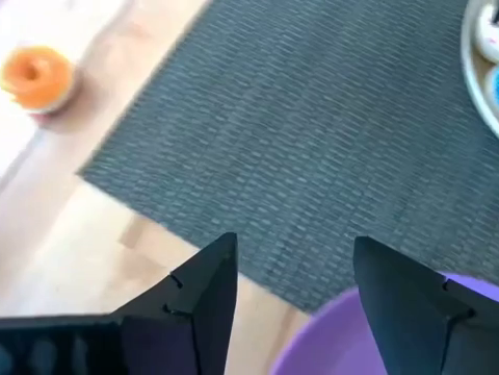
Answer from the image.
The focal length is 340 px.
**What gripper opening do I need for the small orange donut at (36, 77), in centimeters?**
To grasp the small orange donut at (36, 77), the gripper must open about 4.7 cm.

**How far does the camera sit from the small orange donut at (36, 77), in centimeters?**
The distance from the camera to the small orange donut at (36, 77) is 22.9 cm.

